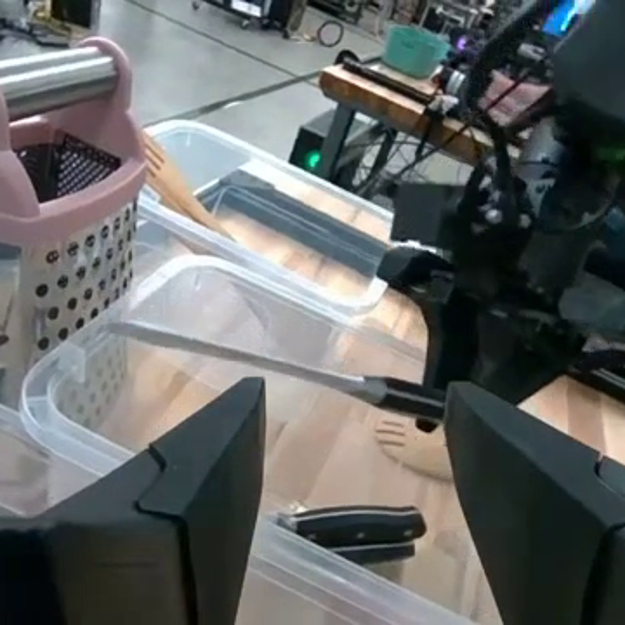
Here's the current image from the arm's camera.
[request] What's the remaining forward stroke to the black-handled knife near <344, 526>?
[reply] The black-handled knife near <344, 526>: 8.2in.
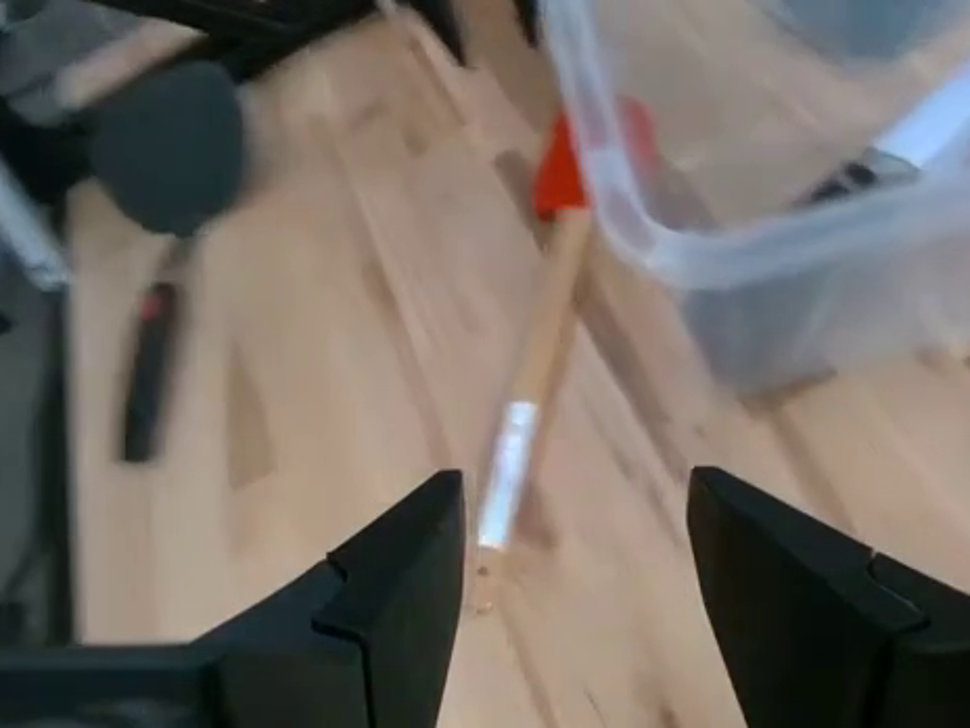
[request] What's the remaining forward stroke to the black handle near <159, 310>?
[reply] The black handle near <159, 310>: 12.7in.
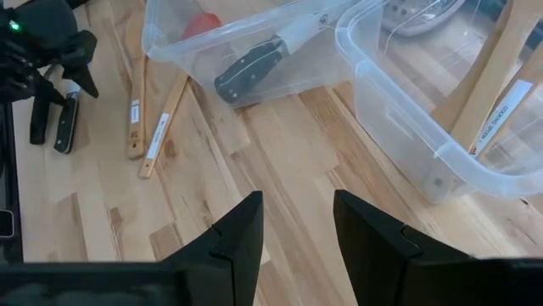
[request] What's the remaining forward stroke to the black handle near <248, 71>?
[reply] The black handle near <248, 71>: 9.7in.
